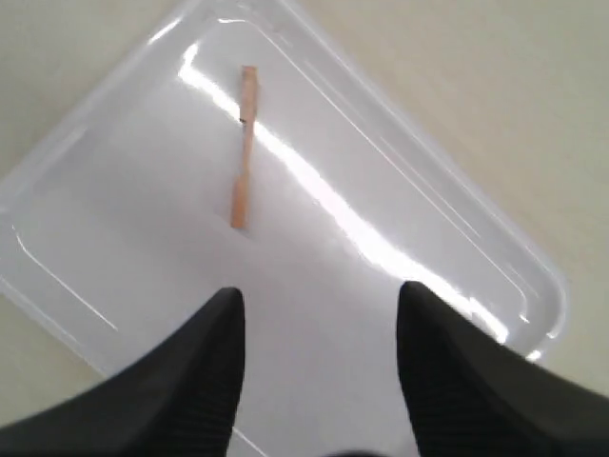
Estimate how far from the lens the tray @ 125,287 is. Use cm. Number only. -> 23.1
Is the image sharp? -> No, it's somewhat blurry
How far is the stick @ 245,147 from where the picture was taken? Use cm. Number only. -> 23.4
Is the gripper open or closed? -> The gripper is open.
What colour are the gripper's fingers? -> Black
